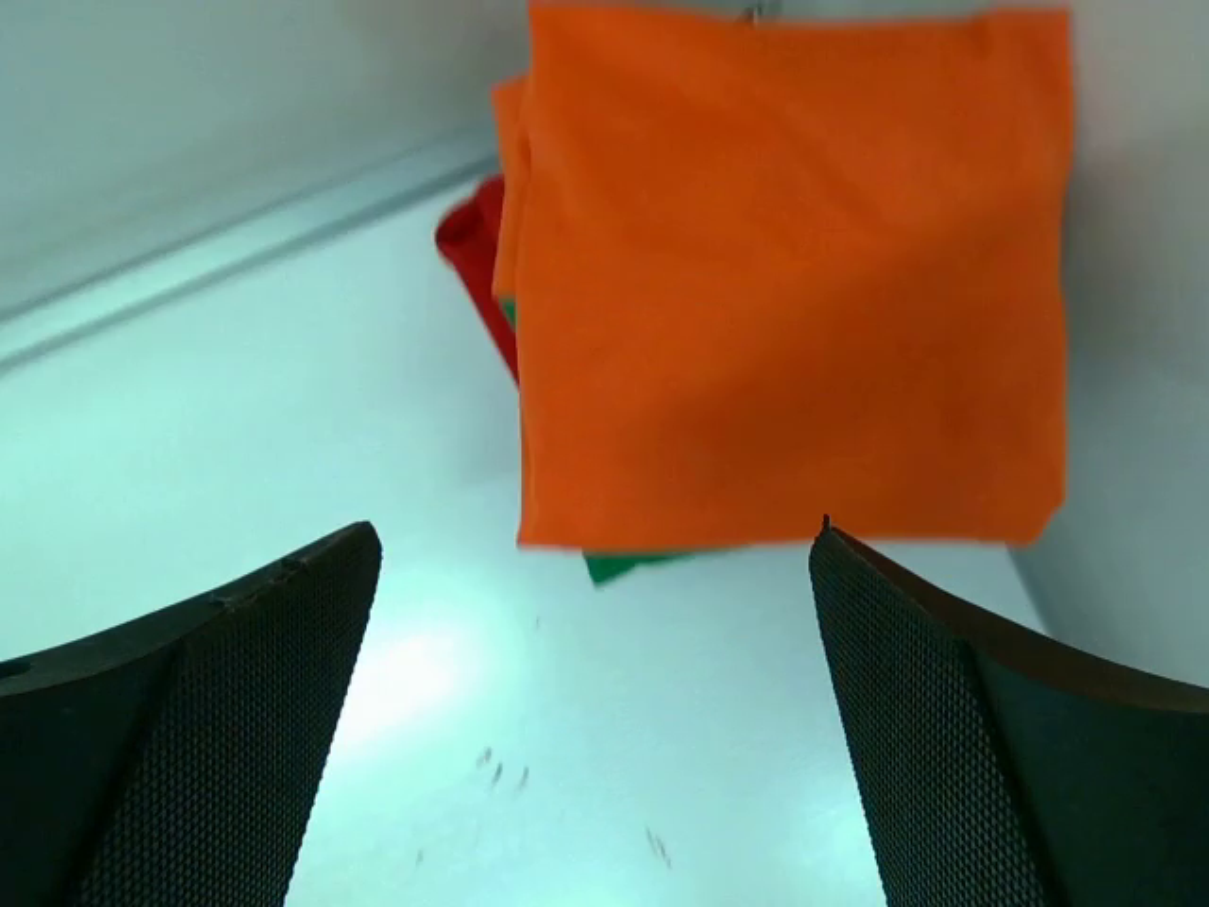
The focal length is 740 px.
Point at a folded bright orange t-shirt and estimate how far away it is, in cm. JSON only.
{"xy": [784, 284], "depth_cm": 27.4}
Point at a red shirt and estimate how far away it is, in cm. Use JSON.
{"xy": [473, 237], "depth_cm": 37.9}
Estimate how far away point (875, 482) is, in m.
0.292
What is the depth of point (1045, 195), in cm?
27.0
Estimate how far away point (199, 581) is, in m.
0.385
